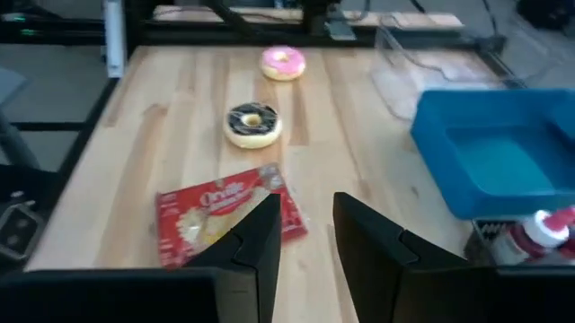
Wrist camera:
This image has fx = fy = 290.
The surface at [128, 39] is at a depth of 558 millimetres.
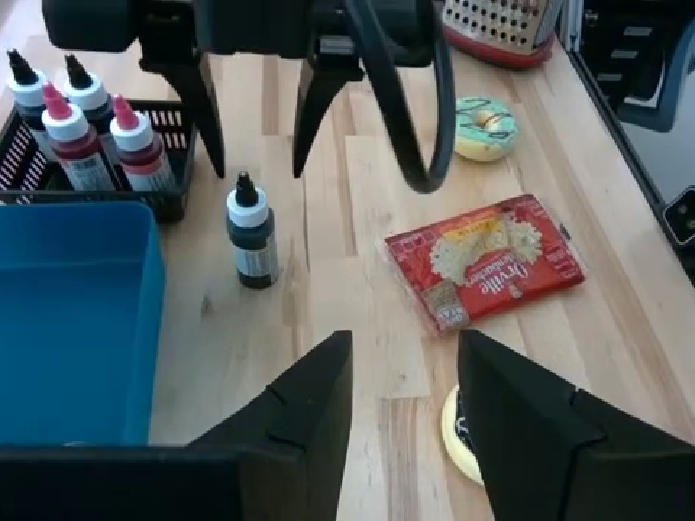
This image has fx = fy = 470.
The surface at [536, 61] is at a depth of 586 millimetres.
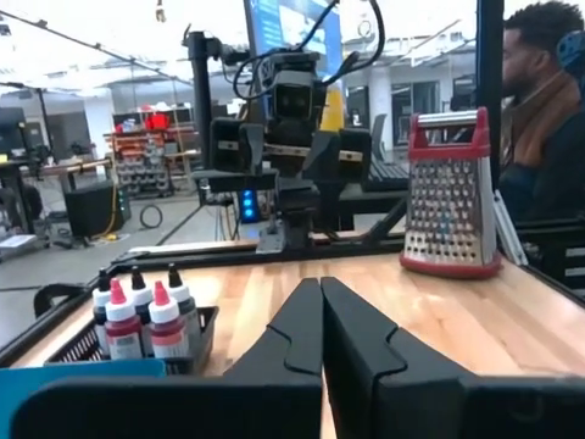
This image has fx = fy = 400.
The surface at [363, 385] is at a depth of 65 millimetres.
